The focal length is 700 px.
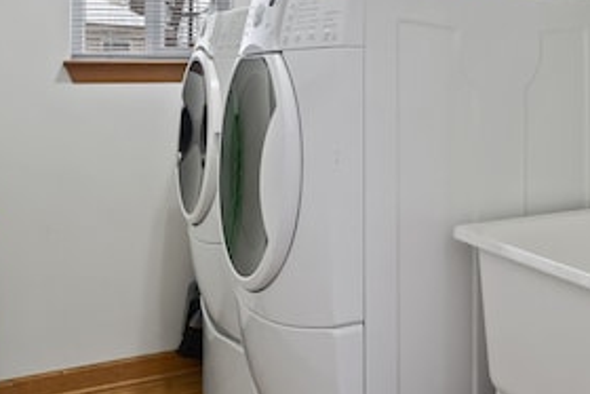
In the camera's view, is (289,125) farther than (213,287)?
No

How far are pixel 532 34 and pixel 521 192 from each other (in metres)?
0.37

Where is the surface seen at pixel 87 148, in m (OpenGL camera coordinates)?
(-0.80, 0.20, -2.92)

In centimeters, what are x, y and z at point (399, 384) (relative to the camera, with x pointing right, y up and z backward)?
(22, -38, -147)

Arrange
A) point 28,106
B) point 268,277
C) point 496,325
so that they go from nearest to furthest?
point 496,325, point 268,277, point 28,106

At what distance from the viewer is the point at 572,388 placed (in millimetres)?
1143

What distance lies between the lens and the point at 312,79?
1410 millimetres

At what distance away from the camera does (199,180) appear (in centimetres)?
231

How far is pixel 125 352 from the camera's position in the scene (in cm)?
306

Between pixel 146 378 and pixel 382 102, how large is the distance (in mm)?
2066

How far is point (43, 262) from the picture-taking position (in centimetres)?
293

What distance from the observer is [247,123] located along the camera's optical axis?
5.59 feet

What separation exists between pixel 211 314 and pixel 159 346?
28.4 inches

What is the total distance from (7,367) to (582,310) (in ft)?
7.94

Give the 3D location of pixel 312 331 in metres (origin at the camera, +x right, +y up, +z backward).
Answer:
(0.04, -0.27, -1.47)

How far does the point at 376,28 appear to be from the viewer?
136 cm

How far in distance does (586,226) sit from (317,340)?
0.66 meters

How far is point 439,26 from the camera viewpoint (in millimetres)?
1418

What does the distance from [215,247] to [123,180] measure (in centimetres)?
89

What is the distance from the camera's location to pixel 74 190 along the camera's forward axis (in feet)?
9.63

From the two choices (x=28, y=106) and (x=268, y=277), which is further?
(x=28, y=106)

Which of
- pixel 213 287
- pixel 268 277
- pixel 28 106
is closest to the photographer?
pixel 268 277

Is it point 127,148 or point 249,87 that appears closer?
point 249,87
